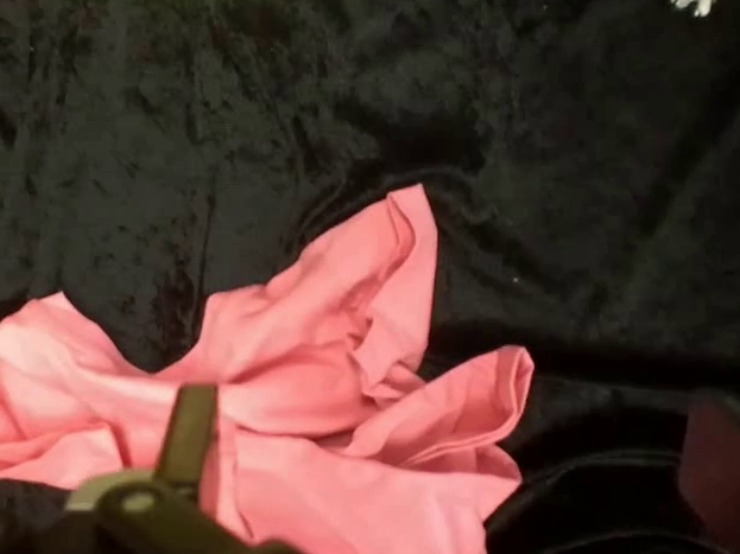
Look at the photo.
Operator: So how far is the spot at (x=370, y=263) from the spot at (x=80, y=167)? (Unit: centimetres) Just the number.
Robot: 16.1
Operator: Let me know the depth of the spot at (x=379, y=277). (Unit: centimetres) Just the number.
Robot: 43.8
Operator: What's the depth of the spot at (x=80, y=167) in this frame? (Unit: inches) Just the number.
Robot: 17.7
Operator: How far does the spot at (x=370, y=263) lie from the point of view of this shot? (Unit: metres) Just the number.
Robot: 0.436
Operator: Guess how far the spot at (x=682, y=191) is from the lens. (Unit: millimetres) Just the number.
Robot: 448
